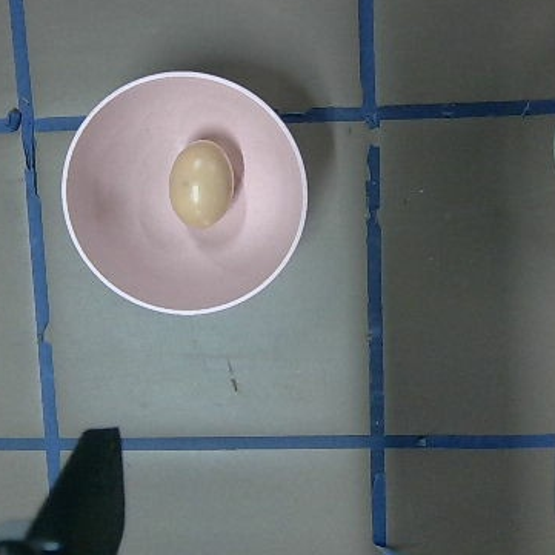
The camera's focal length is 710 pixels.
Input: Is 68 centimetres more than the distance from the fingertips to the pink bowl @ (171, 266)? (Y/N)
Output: Y
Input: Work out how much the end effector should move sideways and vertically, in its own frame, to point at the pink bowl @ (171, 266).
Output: 8.4 centimetres to the left, then 2.8 centimetres down
